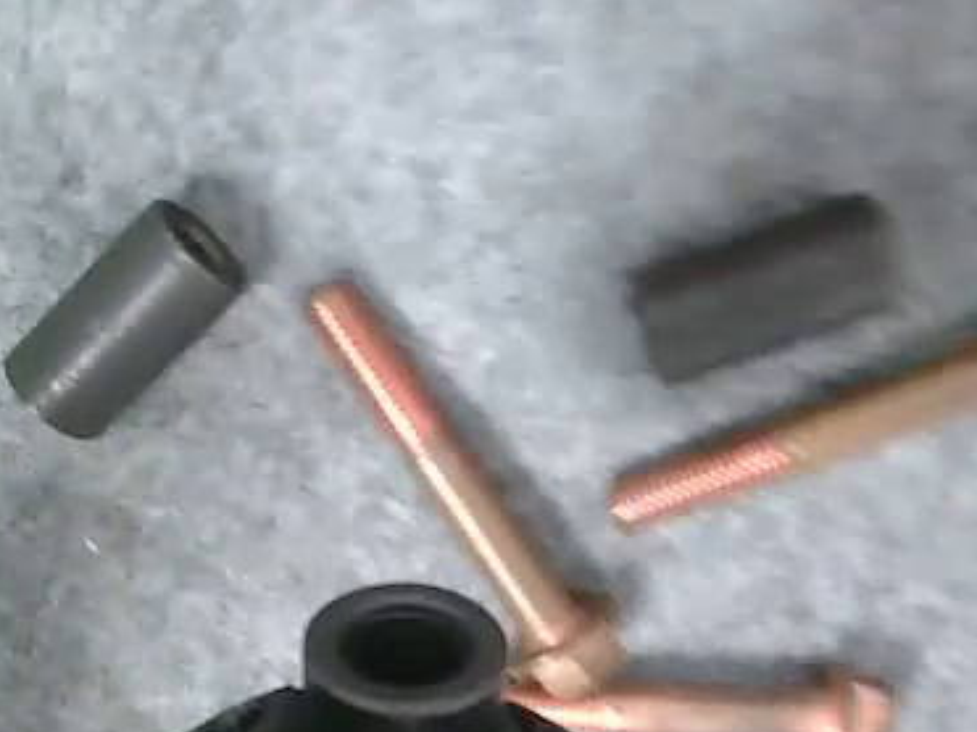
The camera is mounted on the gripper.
**With a horizontal ruler's zero at the left edge of the photo, which has the smaller reading, the long bolt seen at (443,464) or the flat-lying sleeve seen at (759,288)?
A. the long bolt
B. the flat-lying sleeve**
A.

**If the camera swivels sideways, in which direction, right or left, is the loose sleeve seen at (125,317) lost before it is ever centred?
A. left
B. right**
B.

**Horizontally speaking, is the long bolt seen at (443,464) between the loose sleeve seen at (125,317) and the left edge of the image?
A. yes
B. no**
B.

